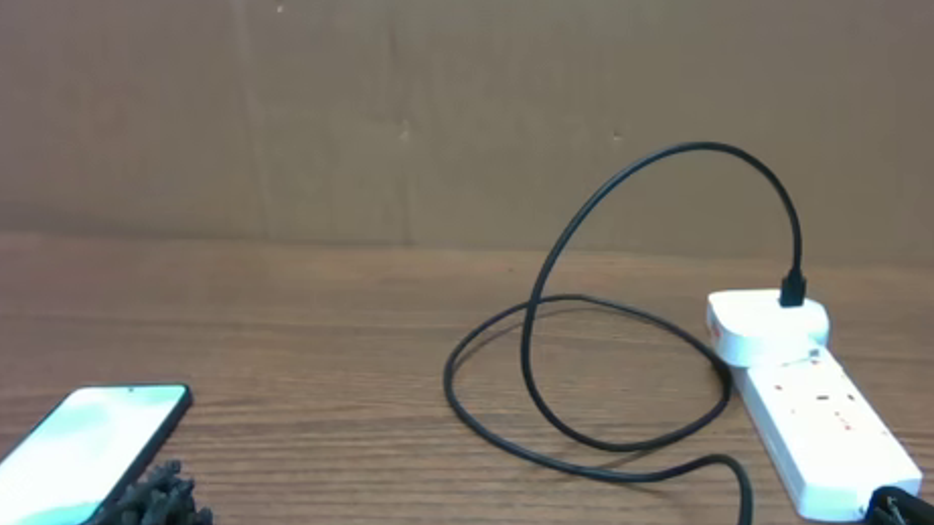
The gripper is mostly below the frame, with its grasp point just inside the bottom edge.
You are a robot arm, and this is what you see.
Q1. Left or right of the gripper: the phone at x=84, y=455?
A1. left

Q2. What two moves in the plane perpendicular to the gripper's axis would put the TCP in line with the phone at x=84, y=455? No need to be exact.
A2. left by 10 inches and down by 7 inches

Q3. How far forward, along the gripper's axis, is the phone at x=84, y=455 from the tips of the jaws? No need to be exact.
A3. 8 inches

